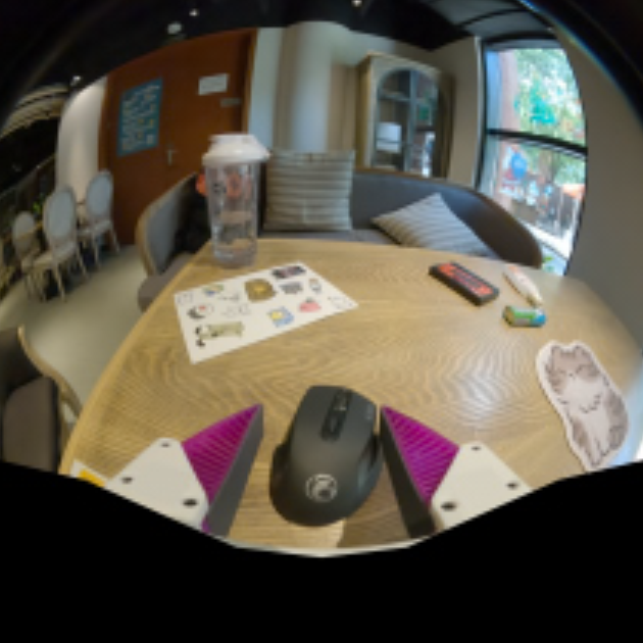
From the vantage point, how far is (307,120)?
1.959 metres

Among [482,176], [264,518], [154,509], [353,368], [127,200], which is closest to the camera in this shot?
[154,509]

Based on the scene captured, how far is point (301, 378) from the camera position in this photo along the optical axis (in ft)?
0.833

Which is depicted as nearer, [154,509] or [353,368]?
[154,509]

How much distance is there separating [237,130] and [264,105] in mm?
375

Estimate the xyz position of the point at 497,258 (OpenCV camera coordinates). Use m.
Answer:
(0.948, -0.331, 1.186)

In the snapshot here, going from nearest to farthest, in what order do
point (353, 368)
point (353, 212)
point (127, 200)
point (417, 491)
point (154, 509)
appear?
point (154, 509), point (417, 491), point (353, 368), point (353, 212), point (127, 200)

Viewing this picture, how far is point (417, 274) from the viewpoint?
459 mm

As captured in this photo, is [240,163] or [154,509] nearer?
[154,509]

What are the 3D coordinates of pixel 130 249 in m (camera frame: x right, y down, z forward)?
(-2.432, -0.894, 2.660)

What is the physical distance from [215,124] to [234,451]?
288.8cm

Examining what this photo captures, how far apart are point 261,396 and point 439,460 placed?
174 mm

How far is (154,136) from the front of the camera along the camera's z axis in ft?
6.041

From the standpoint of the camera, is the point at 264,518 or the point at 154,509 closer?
the point at 154,509

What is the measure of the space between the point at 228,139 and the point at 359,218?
3.622 feet

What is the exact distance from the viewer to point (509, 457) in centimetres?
17.4

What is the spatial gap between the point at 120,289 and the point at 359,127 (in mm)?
2628

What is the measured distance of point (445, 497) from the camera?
69 mm

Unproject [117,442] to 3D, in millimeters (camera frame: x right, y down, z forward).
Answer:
(-182, 110, 166)

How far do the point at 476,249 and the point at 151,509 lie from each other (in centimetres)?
140.5

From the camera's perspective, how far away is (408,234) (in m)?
1.153

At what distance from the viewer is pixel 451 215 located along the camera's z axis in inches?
47.90

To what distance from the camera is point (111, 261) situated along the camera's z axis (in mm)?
2402
